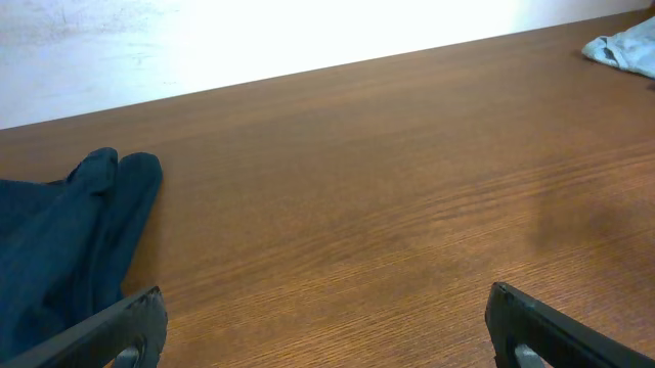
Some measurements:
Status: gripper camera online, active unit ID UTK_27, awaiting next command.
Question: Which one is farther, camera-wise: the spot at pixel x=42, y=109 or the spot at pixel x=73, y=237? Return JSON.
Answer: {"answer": "spot at pixel x=42, y=109"}

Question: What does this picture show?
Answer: It shows a mostly bare wood-grain tabletop with dark folded fabric at the left, a bit of light-blue fabric at the upper right, and black gripper fingers at the bottom.

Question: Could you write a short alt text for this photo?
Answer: Two pieces of fabric lie at opposite sides of a brown wooden table, seen from above a gripper.

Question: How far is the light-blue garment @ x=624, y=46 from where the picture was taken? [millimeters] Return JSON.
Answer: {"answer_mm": 576}

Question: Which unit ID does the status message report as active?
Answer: The active unit ID is UTK_27.

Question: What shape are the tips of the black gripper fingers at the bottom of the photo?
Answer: Pointed and angular

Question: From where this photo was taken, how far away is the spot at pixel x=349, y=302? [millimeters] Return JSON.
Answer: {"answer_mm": 259}

